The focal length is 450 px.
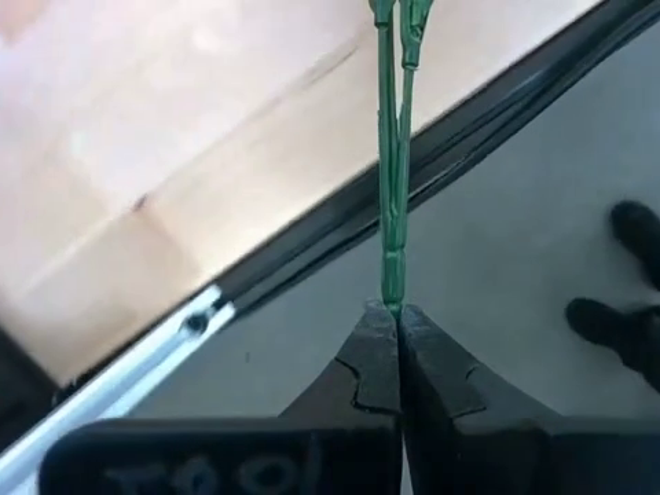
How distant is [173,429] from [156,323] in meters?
0.221

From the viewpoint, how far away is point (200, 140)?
0.215 meters

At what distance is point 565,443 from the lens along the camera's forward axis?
0.034 meters

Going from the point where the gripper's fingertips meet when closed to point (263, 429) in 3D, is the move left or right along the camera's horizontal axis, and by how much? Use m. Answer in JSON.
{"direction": "left", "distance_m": 0.022}

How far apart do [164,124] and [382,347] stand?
177 mm

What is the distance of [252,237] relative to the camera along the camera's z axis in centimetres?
22.6

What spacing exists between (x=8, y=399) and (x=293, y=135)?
0.633ft

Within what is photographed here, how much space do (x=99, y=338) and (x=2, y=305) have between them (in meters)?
0.052

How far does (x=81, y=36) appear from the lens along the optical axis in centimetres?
20.6

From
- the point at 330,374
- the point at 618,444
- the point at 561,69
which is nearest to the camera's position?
the point at 618,444

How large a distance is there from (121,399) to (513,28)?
241 mm

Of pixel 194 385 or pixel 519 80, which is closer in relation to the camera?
pixel 519 80

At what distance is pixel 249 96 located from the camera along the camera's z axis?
209mm

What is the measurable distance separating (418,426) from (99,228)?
0.667 ft

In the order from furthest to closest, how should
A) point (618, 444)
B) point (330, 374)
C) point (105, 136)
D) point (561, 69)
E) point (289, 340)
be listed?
point (289, 340)
point (105, 136)
point (561, 69)
point (330, 374)
point (618, 444)

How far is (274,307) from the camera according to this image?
240mm

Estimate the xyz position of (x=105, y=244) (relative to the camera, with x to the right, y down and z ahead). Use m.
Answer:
(-0.113, -0.002, 0.231)

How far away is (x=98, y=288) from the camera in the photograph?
237 mm

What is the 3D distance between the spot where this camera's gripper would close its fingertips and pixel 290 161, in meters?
0.128

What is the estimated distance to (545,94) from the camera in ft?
0.652

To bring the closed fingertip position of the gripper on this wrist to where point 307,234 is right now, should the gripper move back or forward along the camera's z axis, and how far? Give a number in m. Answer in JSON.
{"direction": "forward", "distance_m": 0.115}

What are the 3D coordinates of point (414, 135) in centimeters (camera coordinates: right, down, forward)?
(4.0, -5.3, 20.9)

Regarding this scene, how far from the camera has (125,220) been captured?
0.227m

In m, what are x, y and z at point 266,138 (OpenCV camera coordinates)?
(-0.030, -0.052, 0.213)

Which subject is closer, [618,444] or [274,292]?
[618,444]

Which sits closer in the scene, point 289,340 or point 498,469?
point 498,469

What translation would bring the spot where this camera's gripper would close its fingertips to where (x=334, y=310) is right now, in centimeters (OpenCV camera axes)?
(-1.4, 1.3, 12.9)
